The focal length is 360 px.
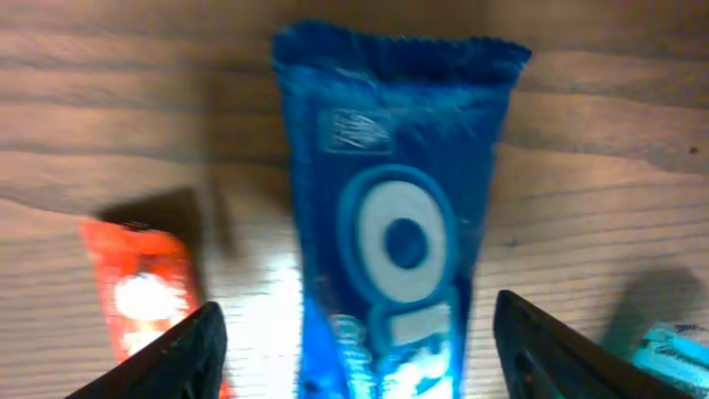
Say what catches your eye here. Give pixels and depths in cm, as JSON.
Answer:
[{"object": "blue Oreo packet", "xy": [400, 222], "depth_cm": 8.2}]

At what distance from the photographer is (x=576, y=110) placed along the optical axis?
10.8 centimetres

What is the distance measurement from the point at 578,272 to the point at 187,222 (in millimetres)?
129

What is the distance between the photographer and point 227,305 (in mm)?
118

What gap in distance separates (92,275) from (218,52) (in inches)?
3.19

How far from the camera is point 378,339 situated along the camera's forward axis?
8.6 centimetres

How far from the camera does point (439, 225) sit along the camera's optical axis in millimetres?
83

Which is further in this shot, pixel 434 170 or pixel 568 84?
pixel 568 84

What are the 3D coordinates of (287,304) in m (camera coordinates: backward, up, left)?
(-0.119, -0.035, 0.021)

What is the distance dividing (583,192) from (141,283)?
0.452 feet

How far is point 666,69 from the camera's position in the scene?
0.106 meters

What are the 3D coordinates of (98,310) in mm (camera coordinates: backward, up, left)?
(-117, -37, 83)

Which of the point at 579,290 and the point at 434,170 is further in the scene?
the point at 579,290

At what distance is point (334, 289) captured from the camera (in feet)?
0.282

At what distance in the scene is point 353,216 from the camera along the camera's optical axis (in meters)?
0.083

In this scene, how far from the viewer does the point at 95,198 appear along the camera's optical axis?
0.356 ft

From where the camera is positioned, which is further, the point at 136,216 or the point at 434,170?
the point at 136,216

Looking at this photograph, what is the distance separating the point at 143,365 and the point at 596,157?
0.130m
